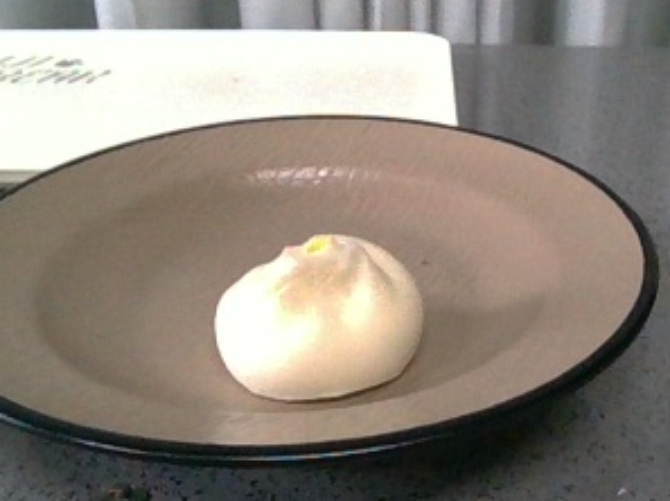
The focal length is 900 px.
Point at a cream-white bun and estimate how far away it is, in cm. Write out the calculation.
Position in the image: (321, 321)
Endpoints: (219, 352), (416, 287)
Apparent size = sqrt((416 - 219)**2 + (352 - 287)**2) = 207 px
Real size ~ 5.9 cm
Depth = focal length * real size / apparent size = 900 * 5.9 / 207 = 25.7 cm
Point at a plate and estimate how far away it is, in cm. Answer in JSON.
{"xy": [66, 301], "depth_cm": 28.8}
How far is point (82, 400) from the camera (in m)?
0.23
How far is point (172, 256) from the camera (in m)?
0.33
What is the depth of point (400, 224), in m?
0.35
